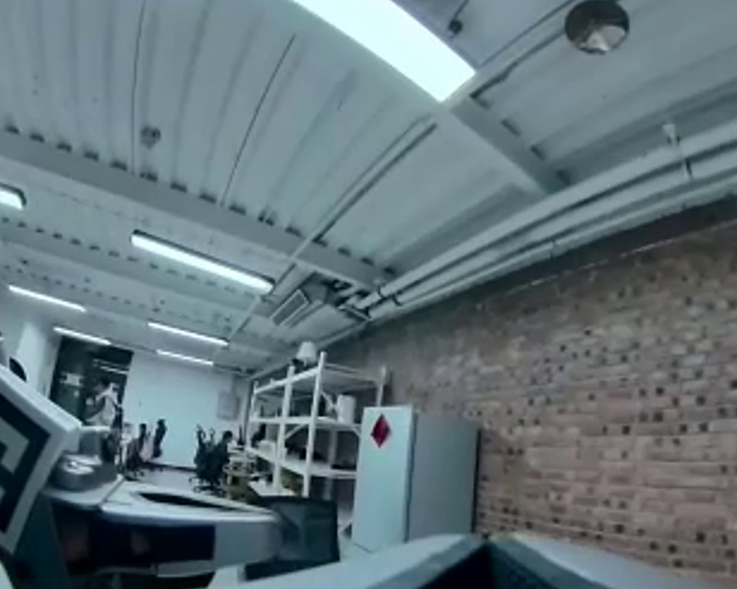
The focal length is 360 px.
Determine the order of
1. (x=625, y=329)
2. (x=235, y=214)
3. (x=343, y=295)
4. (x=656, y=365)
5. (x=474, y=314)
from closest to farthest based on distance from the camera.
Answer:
(x=656, y=365) → (x=625, y=329) → (x=474, y=314) → (x=235, y=214) → (x=343, y=295)

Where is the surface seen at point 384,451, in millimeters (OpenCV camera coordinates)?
(51, 828, 1841)

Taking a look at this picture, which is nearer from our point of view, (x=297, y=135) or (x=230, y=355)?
(x=297, y=135)

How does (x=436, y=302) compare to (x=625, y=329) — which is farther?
(x=436, y=302)

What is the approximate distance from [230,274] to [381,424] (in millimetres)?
1768

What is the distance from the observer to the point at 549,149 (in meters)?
1.71

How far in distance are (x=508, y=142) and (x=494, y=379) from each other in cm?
135.6

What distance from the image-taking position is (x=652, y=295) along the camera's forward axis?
1329 millimetres

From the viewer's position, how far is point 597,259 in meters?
1.68

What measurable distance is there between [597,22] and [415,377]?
2.54 m

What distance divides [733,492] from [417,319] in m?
2.55

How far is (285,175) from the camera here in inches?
93.28

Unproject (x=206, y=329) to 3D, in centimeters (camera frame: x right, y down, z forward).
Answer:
(-225.2, 42.9, 515.8)

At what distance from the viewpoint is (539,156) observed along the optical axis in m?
1.76

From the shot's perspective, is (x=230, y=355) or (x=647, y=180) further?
(x=230, y=355)

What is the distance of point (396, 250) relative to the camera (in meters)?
3.02

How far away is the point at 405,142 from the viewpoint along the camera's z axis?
1911 millimetres

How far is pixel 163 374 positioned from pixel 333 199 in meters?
4.60

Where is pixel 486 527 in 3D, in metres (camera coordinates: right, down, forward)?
(0.607, 1.340, 1.725)

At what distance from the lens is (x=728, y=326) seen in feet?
3.17

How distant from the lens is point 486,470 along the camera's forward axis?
187.5 cm

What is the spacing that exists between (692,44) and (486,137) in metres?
0.97

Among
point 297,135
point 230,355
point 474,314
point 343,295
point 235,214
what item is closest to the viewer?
point 297,135
